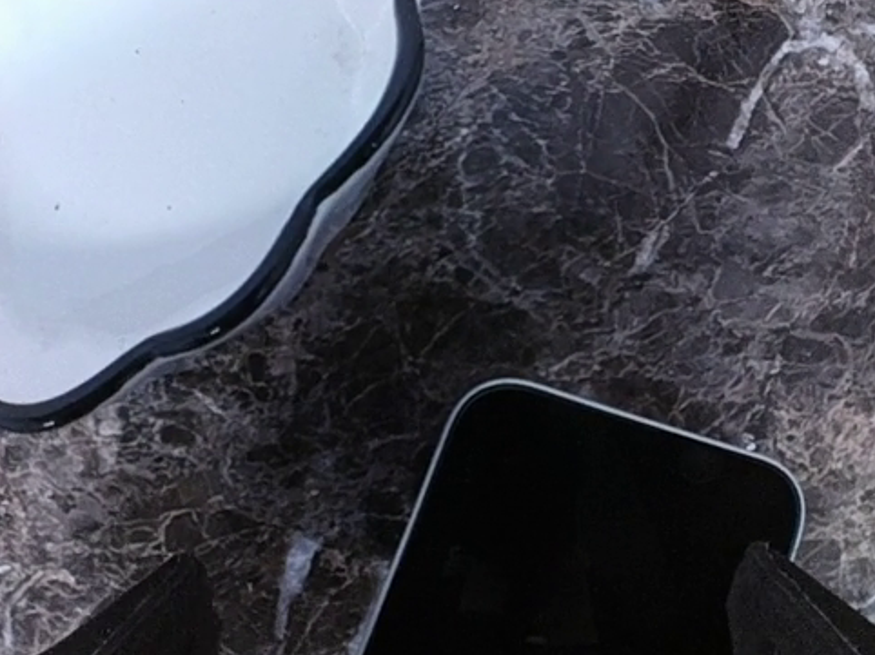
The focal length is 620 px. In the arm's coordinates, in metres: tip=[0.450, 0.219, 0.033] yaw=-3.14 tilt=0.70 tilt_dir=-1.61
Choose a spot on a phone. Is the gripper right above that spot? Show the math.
Phone: pixel (576, 539)
Going straight down, the gripper lands at: (474, 586)
Offset right in the picture ≈ 0.018 m
Offset up in the picture ≈ 0.008 m
Picture right, in the arm's axes = (cos(yaw), sin(yaw)) = (cos(-3.14), sin(-3.14)) = (-1.000, -0.002)
Picture up, in the arm's axes = (-sin(yaw), cos(yaw)) = (0.002, -1.000)
Move = offset right × picture right + offset up × picture up = 0.018 × (-1.000, -0.002) + 0.008 × (0.002, -1.000) = (-0.018, -0.008) m
Target = tip + move = (0.450, 0.219) + (-0.018, -0.008) = (0.432, 0.211) m
Length of the move = √((-0.018)² + (-0.008)²) = 0.01970 m
Lined up (within 0.02 m)? 0.01970 < 0.02, so yes
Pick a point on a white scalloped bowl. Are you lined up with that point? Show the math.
White scalloped bowl: pixel (166, 37)
Going straight down, the gripper lands at: (474, 586)
Offset right in the picture ≈ -0.072 m
Offset up in the picture ≈ 0.114 m
Picture right, in the arm's axes = (cos(yaw), sin(yaw)) = (cos(-3.14), sin(-3.14)) = (-1.000, -0.002)
Picture up, in the arm's axes = (-sin(yaw), cos(yaw)) = (0.002, -1.000)
Move = offset right × picture right + offset up × picture up = -0.072 × (-1.000, -0.002) + 0.114 × (0.002, -1.000) = (0.072, -0.114) m
Target = tip + move = (0.450, 0.219) + (0.072, -0.114) = (0.522, 0.105) m
Length of the move = √(0.072² + (-0.114)²) = 0.135 m
Lined up (within 0.02 m)? 0.135 ≥ 0.02, so no
